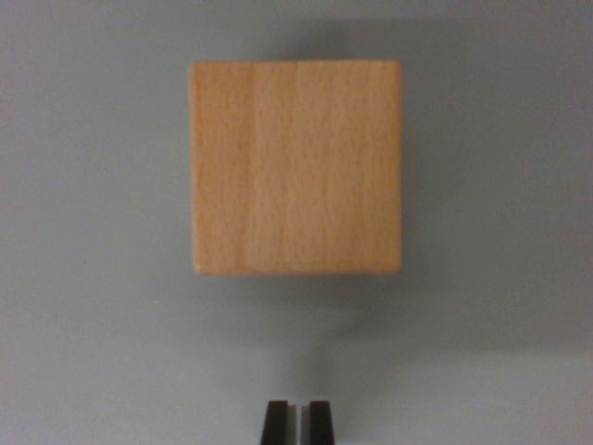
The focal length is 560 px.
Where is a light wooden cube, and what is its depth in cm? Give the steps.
Pixel: (297, 144)
Opposite edges: (295, 61), (297, 272)
Apparent size = sqrt((297 - 295)^2 + (272 - 61)^2) = 211 px
Real size ≈ 4.3 cm
Distance = focal length * real size / apparent size = 560 * 4.3 / 211 = 11.4 cm
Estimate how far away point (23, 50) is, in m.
0.160
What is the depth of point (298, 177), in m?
0.117
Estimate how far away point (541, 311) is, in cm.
16.2
